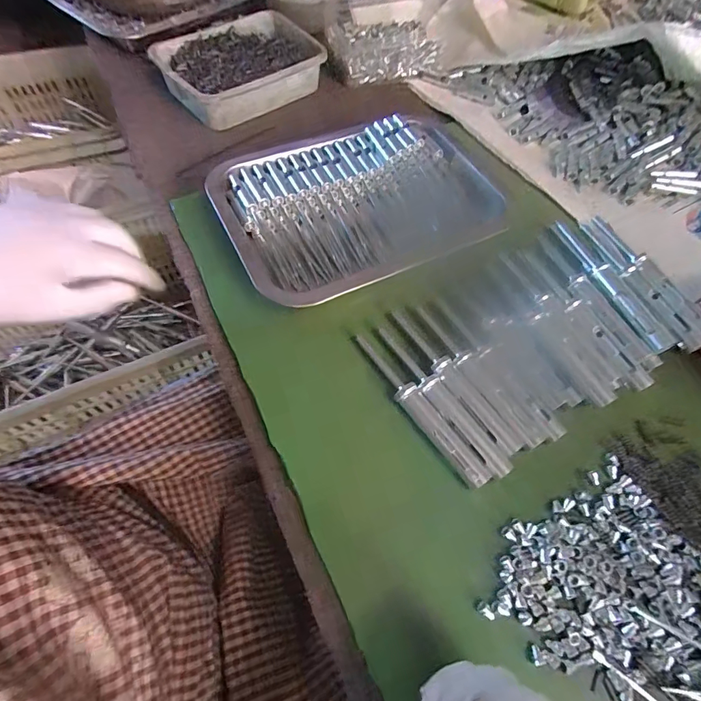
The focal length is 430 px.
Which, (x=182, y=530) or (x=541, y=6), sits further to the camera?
(x=541, y=6)

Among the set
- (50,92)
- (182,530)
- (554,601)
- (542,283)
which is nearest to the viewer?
(554,601)

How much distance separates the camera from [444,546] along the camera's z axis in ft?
0.955

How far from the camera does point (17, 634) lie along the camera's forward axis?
0.193m

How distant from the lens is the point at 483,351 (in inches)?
13.53

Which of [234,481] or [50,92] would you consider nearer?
[234,481]

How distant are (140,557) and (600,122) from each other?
2.213ft

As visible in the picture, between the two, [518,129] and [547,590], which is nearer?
[547,590]

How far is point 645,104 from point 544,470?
0.511 metres

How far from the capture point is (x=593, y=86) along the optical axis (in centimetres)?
56.2

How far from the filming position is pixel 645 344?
0.345 m

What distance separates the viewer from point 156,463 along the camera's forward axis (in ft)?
1.243

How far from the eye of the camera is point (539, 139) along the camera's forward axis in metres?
0.507

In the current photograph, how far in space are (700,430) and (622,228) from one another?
0.226 m

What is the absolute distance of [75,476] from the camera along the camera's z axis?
356mm

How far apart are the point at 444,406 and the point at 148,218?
78.9 cm

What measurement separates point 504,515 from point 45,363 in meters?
0.997

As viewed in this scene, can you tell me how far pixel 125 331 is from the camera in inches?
38.49

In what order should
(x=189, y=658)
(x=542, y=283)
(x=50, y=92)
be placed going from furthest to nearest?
1. (x=50, y=92)
2. (x=542, y=283)
3. (x=189, y=658)

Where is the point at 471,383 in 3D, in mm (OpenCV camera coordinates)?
(95, 26, 334)

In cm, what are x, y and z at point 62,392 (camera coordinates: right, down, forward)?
(-42.0, 6.1, 62.3)

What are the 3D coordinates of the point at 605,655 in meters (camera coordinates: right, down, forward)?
(0.155, 0.186, 0.260)

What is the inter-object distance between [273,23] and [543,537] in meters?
0.638
